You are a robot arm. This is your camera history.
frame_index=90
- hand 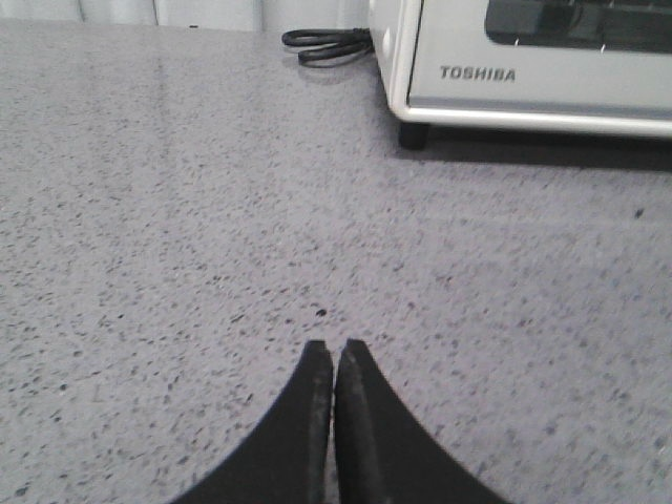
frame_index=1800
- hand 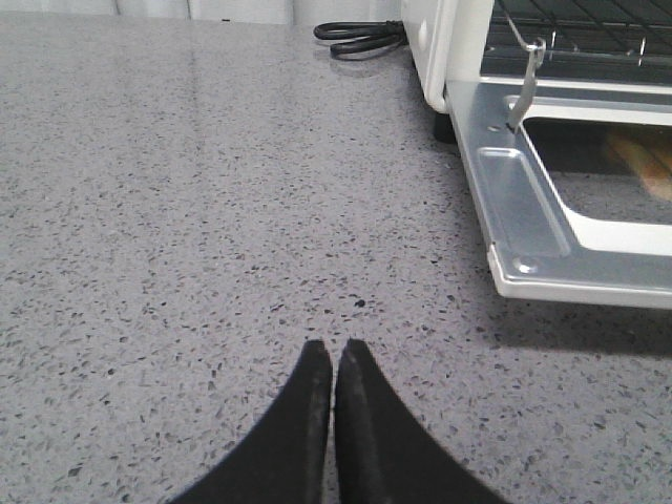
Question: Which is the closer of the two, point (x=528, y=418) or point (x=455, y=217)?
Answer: point (x=528, y=418)

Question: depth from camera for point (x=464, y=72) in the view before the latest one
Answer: about 0.290 m

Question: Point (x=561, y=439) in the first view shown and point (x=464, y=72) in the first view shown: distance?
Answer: about 0.200 m

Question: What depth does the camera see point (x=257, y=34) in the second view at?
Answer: about 0.523 m

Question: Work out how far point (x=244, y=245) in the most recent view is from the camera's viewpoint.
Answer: about 0.234 m

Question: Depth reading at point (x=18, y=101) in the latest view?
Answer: about 0.368 m

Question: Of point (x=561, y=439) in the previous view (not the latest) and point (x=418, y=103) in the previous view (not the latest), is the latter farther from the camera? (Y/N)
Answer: Y

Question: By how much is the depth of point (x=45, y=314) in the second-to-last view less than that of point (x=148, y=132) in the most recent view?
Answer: 0.131 m

